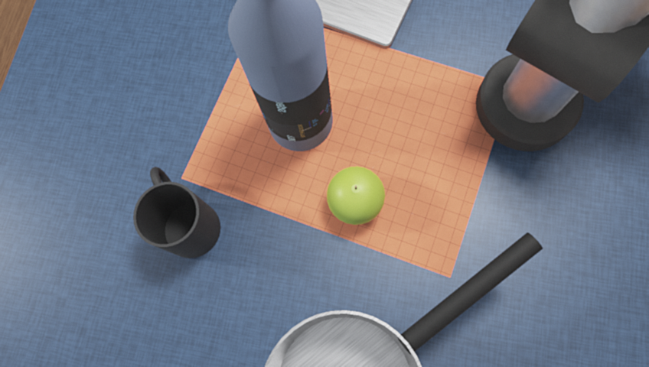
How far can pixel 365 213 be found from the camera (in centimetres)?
60.2

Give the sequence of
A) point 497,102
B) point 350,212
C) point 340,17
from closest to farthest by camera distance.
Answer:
point 350,212
point 497,102
point 340,17

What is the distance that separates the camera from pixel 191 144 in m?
0.696

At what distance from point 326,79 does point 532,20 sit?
21.1 cm

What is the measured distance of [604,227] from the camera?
0.635 meters

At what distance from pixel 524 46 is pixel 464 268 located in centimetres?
27.3

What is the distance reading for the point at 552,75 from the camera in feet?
1.702

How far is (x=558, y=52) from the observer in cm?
48.6

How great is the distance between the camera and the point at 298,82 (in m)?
0.500

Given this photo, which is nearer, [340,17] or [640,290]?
[640,290]

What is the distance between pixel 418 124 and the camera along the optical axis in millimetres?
685

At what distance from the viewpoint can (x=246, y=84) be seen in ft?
2.346

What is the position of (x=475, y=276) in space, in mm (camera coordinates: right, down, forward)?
(154, 95, 524)

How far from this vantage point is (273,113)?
57.1cm

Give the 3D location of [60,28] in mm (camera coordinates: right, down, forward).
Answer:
(-391, -229, 758)

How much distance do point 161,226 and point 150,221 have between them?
0.035 m

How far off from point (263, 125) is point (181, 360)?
12.50 inches

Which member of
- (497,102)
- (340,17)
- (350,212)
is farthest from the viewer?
(340,17)

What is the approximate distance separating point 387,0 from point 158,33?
33.5 centimetres

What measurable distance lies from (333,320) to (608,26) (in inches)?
16.67

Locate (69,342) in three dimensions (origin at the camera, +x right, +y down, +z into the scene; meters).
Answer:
(-0.316, 0.197, 0.634)

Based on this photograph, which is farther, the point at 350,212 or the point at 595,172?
the point at 595,172
